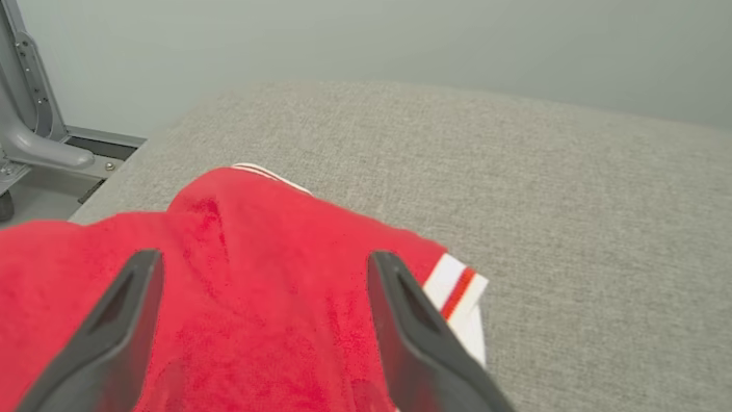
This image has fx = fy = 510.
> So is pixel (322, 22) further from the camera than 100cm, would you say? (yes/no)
No
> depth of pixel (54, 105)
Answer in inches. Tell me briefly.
Pixel (54, 105) sits 29.6in from the camera.
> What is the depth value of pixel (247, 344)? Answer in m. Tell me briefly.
Seen from the camera, pixel (247, 344) lies at a depth of 0.125m.
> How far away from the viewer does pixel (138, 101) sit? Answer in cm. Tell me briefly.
Measured from the camera, pixel (138, 101) is 72.0cm away.
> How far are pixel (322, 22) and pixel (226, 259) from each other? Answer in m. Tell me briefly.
Pixel (322, 22) and pixel (226, 259) sit about 0.513m from each other.
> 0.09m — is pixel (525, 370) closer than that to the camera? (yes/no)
No
